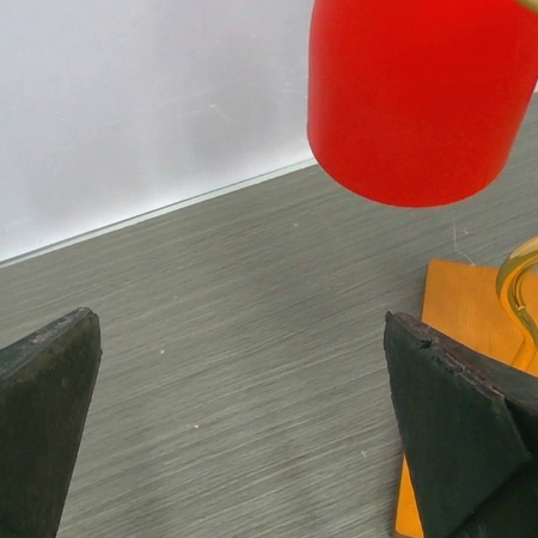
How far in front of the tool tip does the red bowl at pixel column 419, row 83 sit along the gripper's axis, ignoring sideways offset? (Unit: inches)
2.4in.
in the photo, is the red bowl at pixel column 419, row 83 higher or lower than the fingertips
Higher.
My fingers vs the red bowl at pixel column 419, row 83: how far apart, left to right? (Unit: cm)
Right by 5.5cm.
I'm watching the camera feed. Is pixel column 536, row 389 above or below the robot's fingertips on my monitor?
Below.
